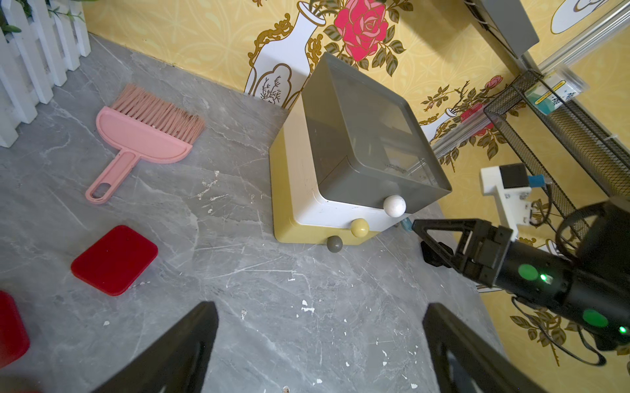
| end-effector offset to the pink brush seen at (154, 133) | Left: 26 cm, up: 1 cm, forward: 28 cm. |
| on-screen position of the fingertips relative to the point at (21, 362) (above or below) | Above. |
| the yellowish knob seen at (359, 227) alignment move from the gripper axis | Right: 7 cm, down: 11 cm. |
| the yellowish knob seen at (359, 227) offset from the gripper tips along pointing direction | 22 cm. |
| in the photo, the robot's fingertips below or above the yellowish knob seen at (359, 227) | Below. |
